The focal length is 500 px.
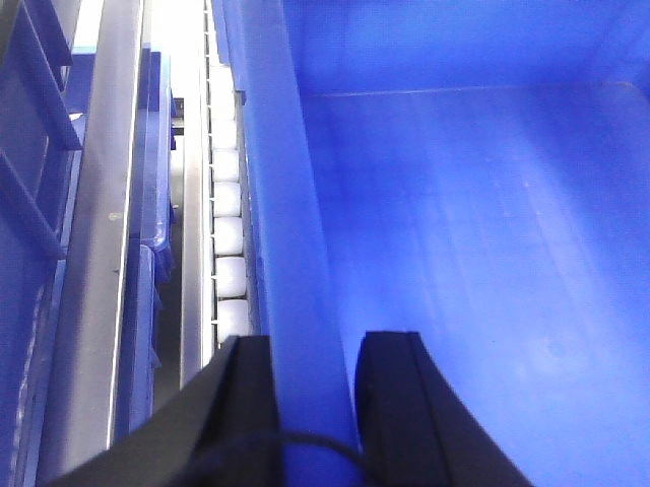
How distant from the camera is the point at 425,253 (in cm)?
30.0

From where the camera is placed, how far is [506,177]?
341mm

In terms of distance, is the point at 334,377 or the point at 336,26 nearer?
the point at 334,377

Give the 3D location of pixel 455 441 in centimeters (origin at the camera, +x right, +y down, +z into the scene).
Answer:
(2.1, 3.3, 7.6)

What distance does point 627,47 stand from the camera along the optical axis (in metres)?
0.367

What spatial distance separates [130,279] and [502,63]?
0.312 meters

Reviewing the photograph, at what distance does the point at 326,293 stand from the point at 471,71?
29.9 centimetres

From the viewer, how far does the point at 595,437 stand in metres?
0.262

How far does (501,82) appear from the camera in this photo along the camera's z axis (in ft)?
1.224

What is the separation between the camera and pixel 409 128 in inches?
13.96

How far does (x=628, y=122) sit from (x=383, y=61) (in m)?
0.195

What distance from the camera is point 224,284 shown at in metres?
0.378

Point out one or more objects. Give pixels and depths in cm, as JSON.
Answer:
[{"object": "steel side rail", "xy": [103, 224], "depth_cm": 37.3}, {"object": "blue bin", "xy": [457, 255], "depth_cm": 30.6}]

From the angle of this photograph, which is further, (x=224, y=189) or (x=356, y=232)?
(x=224, y=189)

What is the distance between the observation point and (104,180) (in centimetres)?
39.4

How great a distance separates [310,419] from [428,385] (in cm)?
2.3

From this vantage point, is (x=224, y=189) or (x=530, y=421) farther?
(x=224, y=189)

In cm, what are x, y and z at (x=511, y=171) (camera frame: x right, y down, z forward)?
(13.5, -3.3, 34.3)
